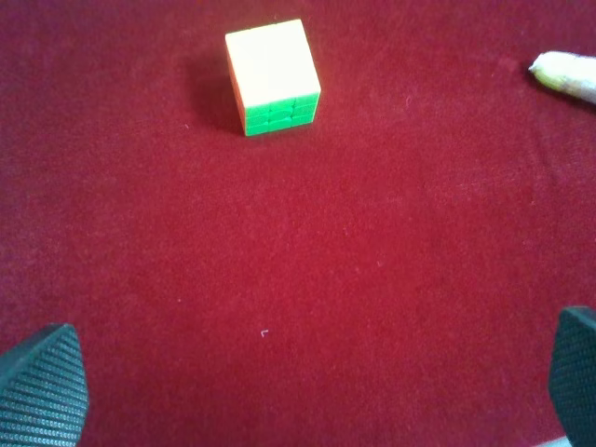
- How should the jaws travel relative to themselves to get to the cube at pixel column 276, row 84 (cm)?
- Reaching the cube at pixel column 276, row 84 means the fingers travel 1.7 centimetres to the left, 0.5 centimetres up and 30.4 centimetres forward.
